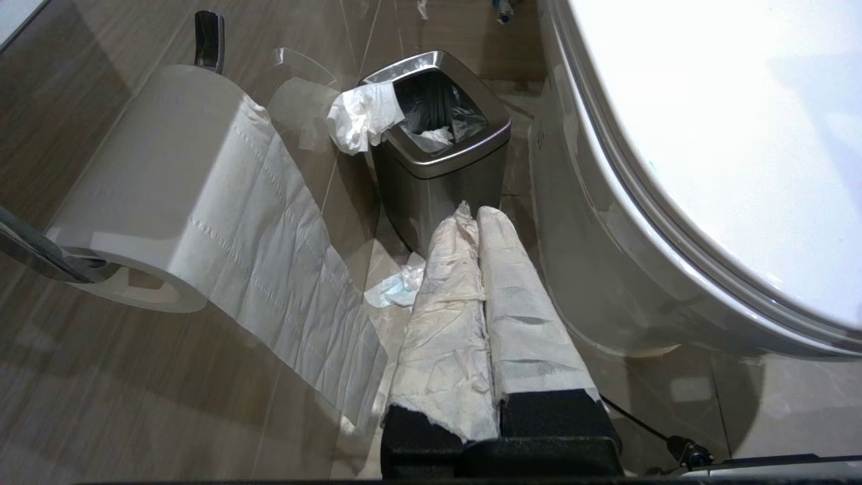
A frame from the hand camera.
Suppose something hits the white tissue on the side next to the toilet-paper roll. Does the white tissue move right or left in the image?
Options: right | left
right
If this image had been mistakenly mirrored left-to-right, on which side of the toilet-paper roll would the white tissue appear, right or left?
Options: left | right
left
